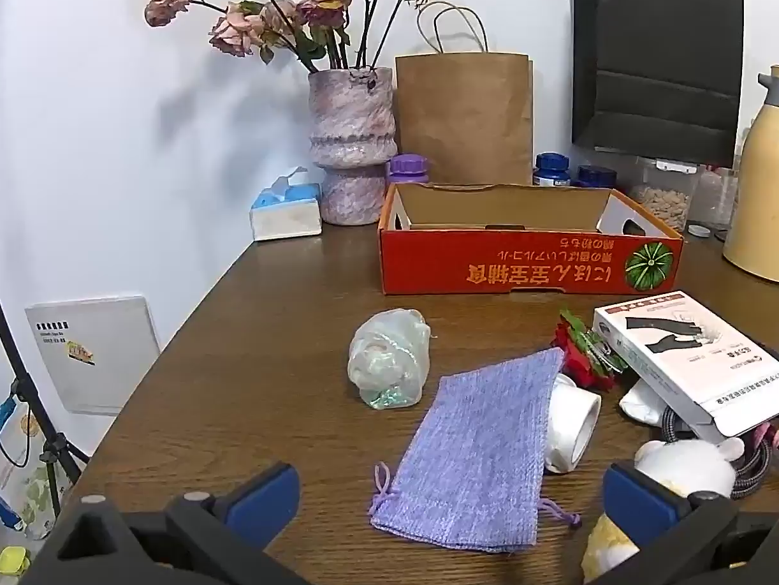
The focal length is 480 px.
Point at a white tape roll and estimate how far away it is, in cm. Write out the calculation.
Location: (574, 414)
Edges: (561, 473), (578, 388)
Size in pixels = √((578 - 561)² + (473 - 388)²) = 87 px
Physical size ≈ 5.1 cm
Depth = focal length · physical size / size in pixels = 480 · 5.1 / 87 = 28.1 cm
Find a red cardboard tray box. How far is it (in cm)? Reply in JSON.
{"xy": [446, 239], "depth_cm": 45.5}
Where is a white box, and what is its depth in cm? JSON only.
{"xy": [718, 380], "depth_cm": 28.6}
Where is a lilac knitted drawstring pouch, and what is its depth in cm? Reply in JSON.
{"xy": [463, 487], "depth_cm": 26.0}
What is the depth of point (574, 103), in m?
0.69
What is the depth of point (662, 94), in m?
0.60
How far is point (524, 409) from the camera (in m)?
0.27
